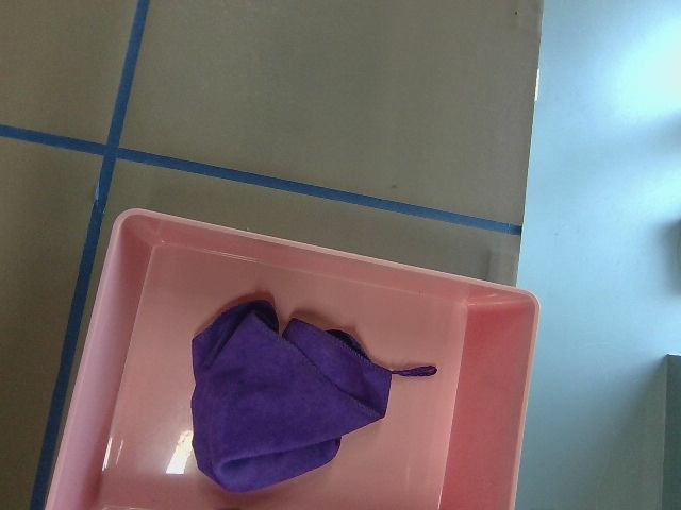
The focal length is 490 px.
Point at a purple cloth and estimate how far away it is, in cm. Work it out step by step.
Position in the image: (278, 397)
Endpoints: (196, 454), (342, 332)
Apparent size = sqrt((342 - 196)^2 + (454 - 332)^2) = 190 px
Real size ≈ 15.8 cm
Distance from the camera = focal length * real size / apparent size = 490 * 15.8 / 190 = 40.7 cm
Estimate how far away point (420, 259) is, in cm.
48.5
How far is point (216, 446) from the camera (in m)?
0.372
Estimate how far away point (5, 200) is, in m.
0.412
